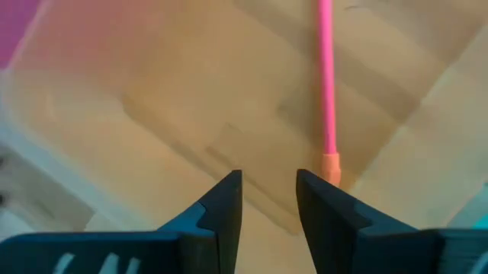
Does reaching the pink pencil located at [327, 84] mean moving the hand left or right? right
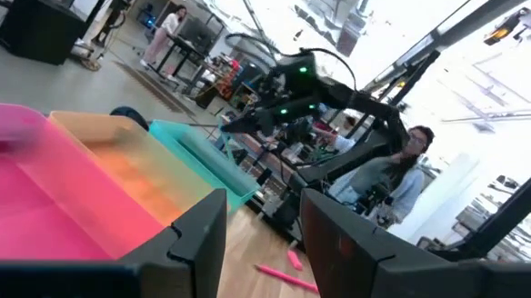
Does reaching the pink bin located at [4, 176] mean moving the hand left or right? left
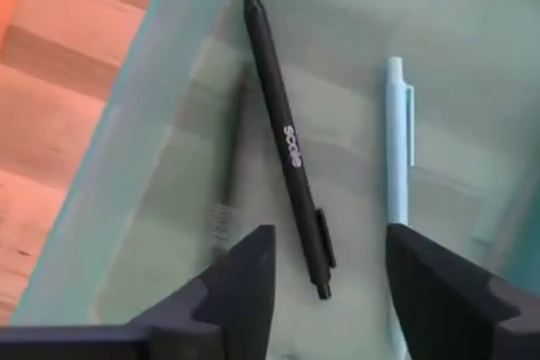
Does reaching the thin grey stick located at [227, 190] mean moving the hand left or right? left
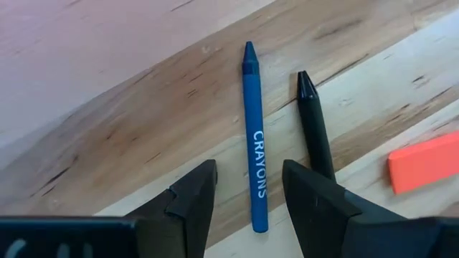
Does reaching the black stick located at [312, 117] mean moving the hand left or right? right
